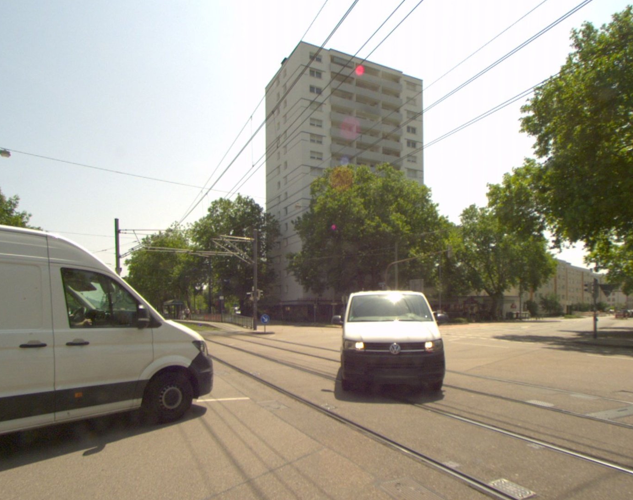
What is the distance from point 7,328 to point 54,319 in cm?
44

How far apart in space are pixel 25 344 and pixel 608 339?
80.5 feet

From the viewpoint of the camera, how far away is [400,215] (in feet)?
164

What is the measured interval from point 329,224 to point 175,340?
45664mm

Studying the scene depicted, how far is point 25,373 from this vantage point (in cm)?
434

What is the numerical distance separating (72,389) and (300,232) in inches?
2404

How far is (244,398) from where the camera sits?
759cm

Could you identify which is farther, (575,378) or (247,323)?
(247,323)

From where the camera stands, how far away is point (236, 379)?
9.68 meters

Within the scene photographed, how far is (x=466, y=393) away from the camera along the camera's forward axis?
7.71m

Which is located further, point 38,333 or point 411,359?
point 411,359

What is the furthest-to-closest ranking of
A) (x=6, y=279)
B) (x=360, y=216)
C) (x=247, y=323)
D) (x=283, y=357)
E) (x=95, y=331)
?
1. (x=360, y=216)
2. (x=247, y=323)
3. (x=283, y=357)
4. (x=95, y=331)
5. (x=6, y=279)

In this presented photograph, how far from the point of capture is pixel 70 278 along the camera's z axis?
4.95m

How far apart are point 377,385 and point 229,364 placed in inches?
217

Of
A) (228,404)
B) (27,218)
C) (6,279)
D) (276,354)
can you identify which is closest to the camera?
(6,279)

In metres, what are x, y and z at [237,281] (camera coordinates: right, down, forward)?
(-13.67, 5.65, 72.99)

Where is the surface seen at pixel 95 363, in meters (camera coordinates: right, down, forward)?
(-2.65, 1.37, 4.90)

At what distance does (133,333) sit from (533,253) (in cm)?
6443

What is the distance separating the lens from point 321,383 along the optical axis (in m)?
9.09

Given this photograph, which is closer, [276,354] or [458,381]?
[458,381]

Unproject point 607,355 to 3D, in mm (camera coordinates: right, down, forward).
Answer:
(10308, 3715, 14301)

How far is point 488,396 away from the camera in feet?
24.2

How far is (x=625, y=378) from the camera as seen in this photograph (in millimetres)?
9281
